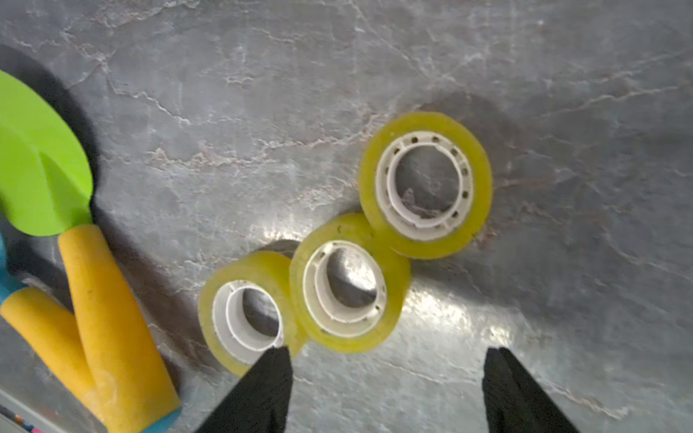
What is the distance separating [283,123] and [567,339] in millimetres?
141

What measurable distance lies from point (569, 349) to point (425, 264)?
62mm

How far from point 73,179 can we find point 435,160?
0.608 ft

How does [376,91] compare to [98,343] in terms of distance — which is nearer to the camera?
[376,91]

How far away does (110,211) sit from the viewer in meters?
0.19

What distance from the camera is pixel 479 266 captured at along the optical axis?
130mm

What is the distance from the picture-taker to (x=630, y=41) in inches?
3.83

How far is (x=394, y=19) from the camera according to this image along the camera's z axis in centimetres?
12.2

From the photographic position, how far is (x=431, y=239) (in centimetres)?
11.7

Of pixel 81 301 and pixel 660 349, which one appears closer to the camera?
pixel 660 349

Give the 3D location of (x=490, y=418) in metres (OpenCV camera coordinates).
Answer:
(0.040, 0.052, 0.094)

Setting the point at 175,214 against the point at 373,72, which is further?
the point at 175,214

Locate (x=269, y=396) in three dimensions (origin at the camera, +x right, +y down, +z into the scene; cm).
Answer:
(-1.8, 4.0, 8.7)

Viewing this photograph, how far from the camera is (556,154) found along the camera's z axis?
0.369ft

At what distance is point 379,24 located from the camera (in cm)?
12.5

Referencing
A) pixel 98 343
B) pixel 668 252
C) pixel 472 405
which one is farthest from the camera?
pixel 98 343

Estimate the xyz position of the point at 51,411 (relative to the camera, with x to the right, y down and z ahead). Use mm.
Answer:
(-181, 111, 243)

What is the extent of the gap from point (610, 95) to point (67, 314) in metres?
0.28

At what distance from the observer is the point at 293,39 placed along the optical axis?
0.14 metres

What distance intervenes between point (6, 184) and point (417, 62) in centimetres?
22.9

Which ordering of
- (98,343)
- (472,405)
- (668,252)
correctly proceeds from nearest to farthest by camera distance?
(668,252)
(472,405)
(98,343)

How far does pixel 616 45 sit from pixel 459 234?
81 mm

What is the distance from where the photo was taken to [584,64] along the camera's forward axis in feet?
0.34
